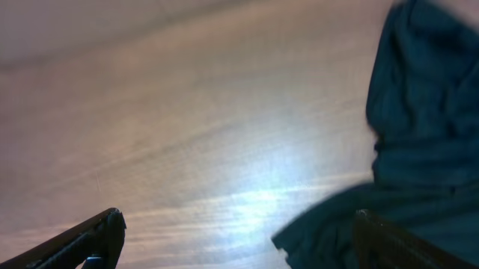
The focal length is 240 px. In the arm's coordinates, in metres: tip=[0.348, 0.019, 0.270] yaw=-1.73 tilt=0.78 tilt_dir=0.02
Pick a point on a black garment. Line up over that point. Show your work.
Black garment: at (421, 194)
Where the gripper would land: (270, 220)
Offset right in the image ≈ 0.202 m
Offset up in the image ≈ 0.033 m
Image right, in the arm's axes = (cos(yaw), sin(yaw)) = (cos(-1.73), sin(-1.73)) = (-0.159, -0.987)
Image up, in the arm's axes = (-sin(yaw), cos(yaw)) = (0.987, -0.159)
Move = offset right × image right + offset up × image up = 0.202 × (-0.159, -0.987) + 0.033 × (0.987, -0.159) = (0.000, -0.205) m
New position = tip + move = (0.348, 0.019) + (0.000, -0.205) = (0.348, -0.186) m
Distance to move = √(0.000² + (-0.205)²) = 0.205 m
Lined up before the move (within 0.02 m)? 0.205 ≥ 0.02, so no
